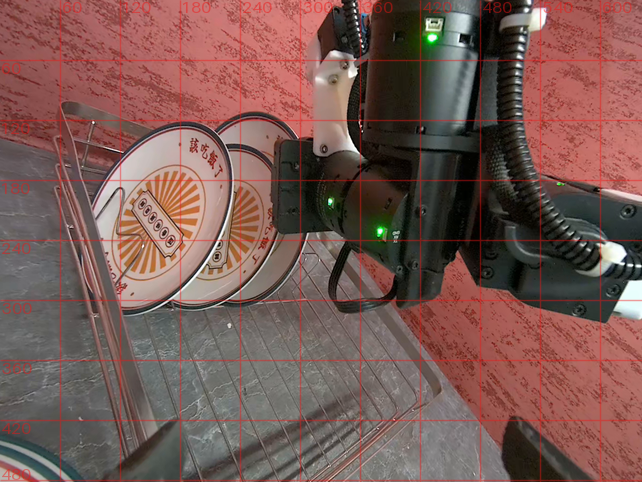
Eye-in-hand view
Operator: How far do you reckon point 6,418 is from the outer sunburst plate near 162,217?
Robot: 0.173 m
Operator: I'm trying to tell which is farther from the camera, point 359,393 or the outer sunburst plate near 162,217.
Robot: point 359,393
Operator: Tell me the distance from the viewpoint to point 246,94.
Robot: 0.560 m
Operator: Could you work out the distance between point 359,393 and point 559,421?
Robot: 0.440 m
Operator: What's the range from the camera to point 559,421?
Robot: 0.574 m
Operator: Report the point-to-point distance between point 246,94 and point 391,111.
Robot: 0.470 m
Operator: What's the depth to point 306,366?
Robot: 0.430 m
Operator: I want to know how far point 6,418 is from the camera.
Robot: 0.226 m
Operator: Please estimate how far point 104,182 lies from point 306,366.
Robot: 0.306 m
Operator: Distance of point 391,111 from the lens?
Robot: 0.152 m
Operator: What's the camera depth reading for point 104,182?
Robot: 0.354 m
